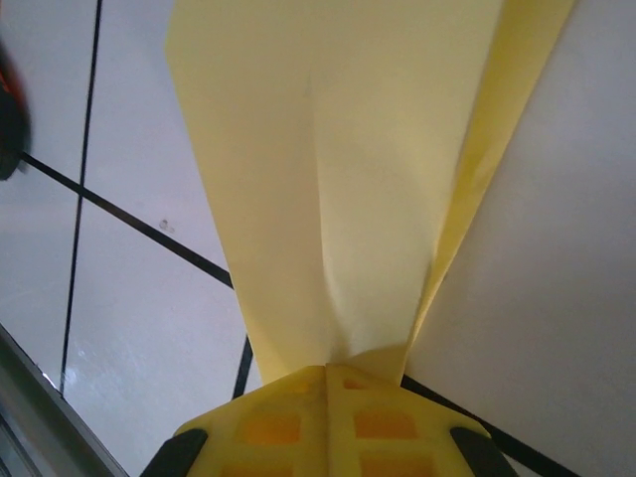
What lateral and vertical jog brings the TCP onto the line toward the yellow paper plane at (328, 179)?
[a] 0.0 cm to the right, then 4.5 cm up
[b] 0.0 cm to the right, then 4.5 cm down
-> [a]
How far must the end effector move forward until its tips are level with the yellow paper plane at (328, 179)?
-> 1.9 cm
